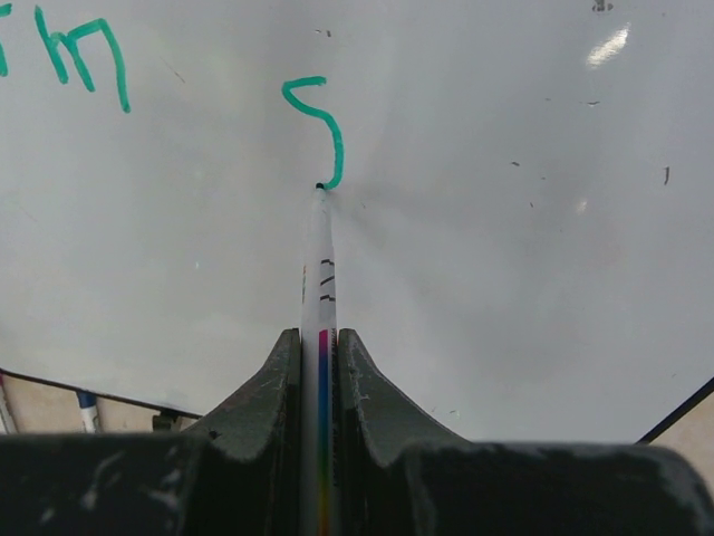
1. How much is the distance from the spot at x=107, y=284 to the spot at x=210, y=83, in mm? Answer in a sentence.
From the spot at x=107, y=284 to the spot at x=210, y=83 it is 133 millimetres.
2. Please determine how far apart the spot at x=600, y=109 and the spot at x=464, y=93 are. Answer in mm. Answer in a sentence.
The distance of the spot at x=600, y=109 from the spot at x=464, y=93 is about 41 millimetres.
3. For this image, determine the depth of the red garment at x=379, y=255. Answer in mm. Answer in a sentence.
I'd need a view that shows the red garment, and this one doesn't.
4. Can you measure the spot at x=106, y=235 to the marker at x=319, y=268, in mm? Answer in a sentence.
The estimated distance from the marker at x=319, y=268 to the spot at x=106, y=235 is 123 millimetres.
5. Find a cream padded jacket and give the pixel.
No cream padded jacket in view, so I can't say.
